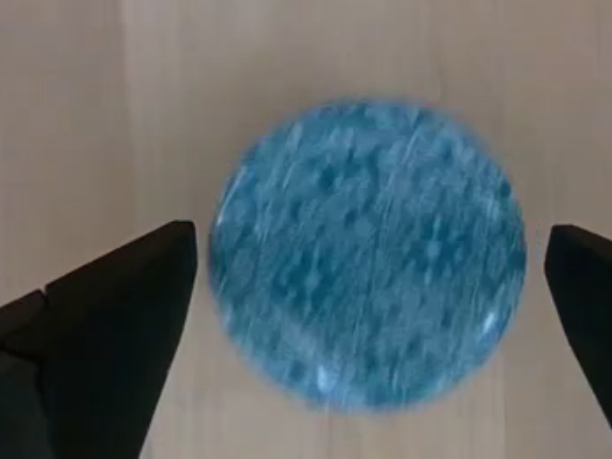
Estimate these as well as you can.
1. Do you know how wide the blue disc is, in mm? A rough figure will do.
roughly 62 millimetres
2. How far back from the lens is the blue disc, in mm? A rough figure will do.
roughly 108 millimetres
